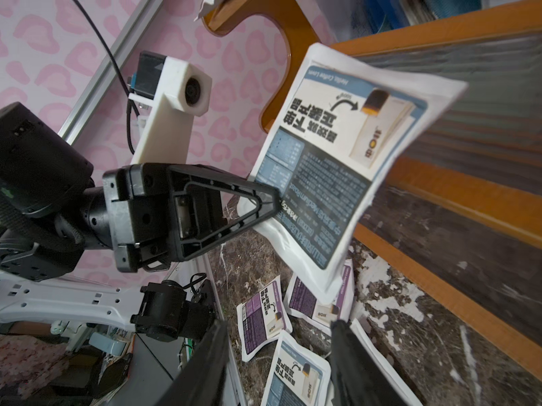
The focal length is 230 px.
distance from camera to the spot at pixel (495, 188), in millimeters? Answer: Looks like 119 mm.
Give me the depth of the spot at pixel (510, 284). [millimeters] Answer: Looks like 206 mm.
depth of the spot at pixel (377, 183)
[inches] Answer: Roughly 4.2 in.
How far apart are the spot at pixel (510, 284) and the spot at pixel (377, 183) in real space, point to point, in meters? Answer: Around 0.216 m, point to point.
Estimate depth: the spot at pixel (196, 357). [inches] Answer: 2.9 in or so.
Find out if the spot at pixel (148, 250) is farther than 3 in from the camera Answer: Yes.
